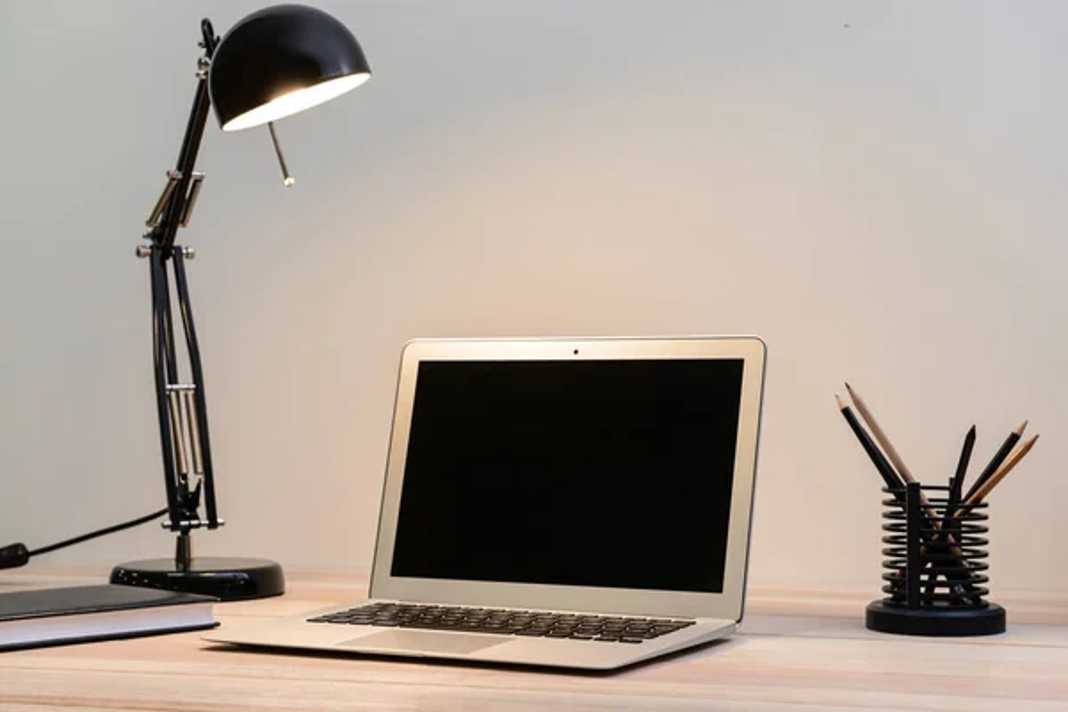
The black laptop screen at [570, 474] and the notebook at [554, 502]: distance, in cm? 2.7 cm
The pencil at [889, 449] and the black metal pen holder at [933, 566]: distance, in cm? 10.6 cm
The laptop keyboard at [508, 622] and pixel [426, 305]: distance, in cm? 49.8 cm
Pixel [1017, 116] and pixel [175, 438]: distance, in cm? 78.1 cm
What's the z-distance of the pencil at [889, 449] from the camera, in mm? 1697 mm
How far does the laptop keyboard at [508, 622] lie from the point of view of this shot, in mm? 1613 mm
